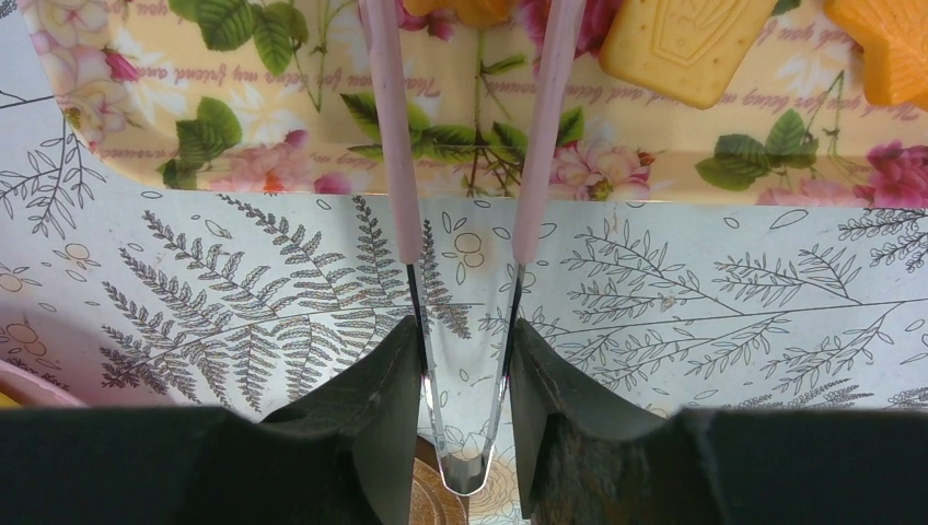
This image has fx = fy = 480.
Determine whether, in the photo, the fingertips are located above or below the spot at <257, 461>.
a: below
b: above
b
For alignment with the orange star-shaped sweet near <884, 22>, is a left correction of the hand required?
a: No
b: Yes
a
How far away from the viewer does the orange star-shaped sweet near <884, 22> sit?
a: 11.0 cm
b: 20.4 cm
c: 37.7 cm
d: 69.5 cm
a
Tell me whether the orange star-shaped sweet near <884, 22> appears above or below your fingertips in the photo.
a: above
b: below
a
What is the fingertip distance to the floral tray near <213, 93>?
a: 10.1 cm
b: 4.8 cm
a
